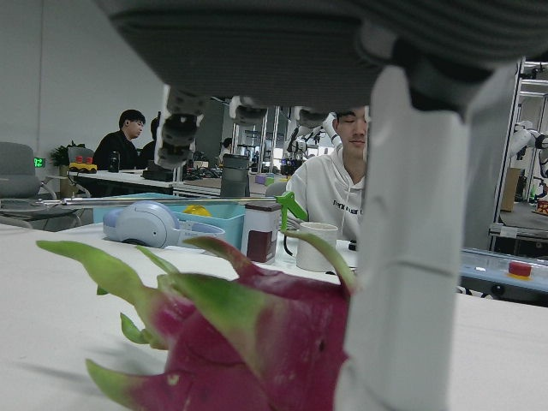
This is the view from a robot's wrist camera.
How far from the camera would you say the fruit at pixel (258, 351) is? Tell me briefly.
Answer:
Somewhere near 5.2 inches.
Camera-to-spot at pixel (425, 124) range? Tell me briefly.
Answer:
2.5 inches, roughly.
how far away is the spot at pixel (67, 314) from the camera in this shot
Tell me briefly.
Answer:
13.5 inches from the camera.
